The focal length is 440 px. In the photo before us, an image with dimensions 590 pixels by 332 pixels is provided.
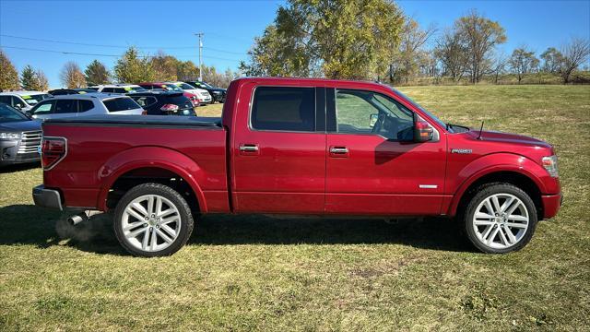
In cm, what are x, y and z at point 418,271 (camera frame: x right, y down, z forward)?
(121, 103, 432)

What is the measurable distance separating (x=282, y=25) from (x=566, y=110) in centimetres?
2111

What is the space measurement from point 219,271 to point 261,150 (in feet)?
4.15

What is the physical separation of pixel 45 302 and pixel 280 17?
103 ft

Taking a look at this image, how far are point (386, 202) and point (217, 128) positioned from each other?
75.6 inches

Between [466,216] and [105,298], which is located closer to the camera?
[105,298]

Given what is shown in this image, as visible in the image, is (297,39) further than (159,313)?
Yes

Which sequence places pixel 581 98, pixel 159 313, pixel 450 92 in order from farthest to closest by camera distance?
1. pixel 450 92
2. pixel 581 98
3. pixel 159 313

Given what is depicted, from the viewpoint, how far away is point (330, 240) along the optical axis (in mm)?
5203

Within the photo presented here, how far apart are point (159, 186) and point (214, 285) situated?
4.08 ft

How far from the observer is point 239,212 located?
15.6 feet

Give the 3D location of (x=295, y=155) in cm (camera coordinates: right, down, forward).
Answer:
(0, -11, 450)

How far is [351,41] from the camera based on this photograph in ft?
98.7

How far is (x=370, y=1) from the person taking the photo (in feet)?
100

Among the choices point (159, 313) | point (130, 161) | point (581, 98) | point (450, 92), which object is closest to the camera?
point (159, 313)

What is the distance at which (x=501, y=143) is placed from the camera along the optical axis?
4.61 meters

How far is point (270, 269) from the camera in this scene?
4375 mm

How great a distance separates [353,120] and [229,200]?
1.58 m

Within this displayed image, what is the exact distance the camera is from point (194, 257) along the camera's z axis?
469 centimetres

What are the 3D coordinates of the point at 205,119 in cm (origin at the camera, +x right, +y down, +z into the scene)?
(-109, -57, 539)

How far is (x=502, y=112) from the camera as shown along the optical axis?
17.5 m

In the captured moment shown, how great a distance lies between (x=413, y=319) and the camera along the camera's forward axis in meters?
3.47

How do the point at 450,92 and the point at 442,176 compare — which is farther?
the point at 450,92
